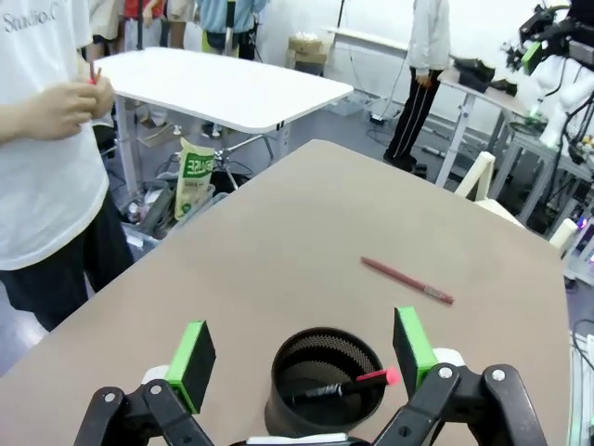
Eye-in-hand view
In this picture, how far from the camera is the spot at (460,352)? No need to be exact. Answer: 362 mm or so.
Say the depth of the spot at (497,278). No need to be exact. Answer: That's 472 mm.
I'd like the distance from the camera to the spot at (430,59). No need to be exact. Answer: About 1973 mm from the camera.
The spot at (342,216) or the spot at (472,175), farther from camera? Answer: I'd go with the spot at (472,175).
The spot at (53,426) or the spot at (475,393): which one is nearer the camera? Answer: The spot at (475,393), it seems.
